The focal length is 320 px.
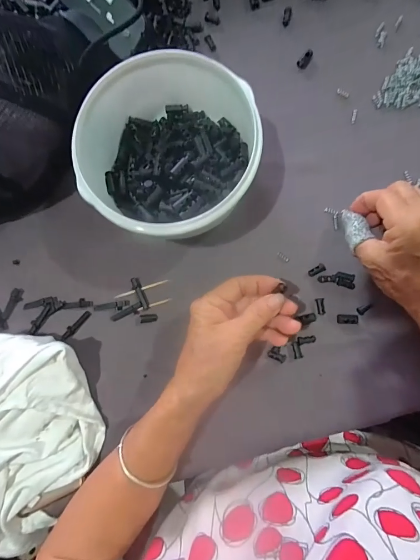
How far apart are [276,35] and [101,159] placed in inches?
9.46

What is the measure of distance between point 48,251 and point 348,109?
1.184 ft

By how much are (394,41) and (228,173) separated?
0.25 m

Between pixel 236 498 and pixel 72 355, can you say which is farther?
pixel 72 355

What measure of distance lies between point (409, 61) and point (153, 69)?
26.9cm

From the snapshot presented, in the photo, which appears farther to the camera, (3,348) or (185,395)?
(3,348)

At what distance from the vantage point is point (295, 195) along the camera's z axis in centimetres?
33.6

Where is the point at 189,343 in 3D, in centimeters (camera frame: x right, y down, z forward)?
(-1.7, 5.3, 26.6)

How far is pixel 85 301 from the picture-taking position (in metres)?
0.34

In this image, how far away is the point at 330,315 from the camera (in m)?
0.32

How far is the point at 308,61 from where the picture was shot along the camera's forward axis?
0.34 meters

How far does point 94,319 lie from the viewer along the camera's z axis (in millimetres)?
335

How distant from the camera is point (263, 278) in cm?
28.9

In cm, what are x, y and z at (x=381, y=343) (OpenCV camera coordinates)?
(16.7, 6.1, 30.8)

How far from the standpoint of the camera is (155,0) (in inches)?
13.75

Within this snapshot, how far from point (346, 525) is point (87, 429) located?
0.24 metres

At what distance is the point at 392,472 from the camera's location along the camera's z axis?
0.25 m

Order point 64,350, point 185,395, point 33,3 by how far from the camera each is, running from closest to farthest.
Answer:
point 185,395, point 64,350, point 33,3

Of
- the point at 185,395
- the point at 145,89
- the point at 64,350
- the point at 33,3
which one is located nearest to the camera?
the point at 185,395

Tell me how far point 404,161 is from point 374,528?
0.32 m

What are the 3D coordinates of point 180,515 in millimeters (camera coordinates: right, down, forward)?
(-27, 220, 296)

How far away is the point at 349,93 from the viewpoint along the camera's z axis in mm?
339

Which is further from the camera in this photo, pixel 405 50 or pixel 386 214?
pixel 405 50
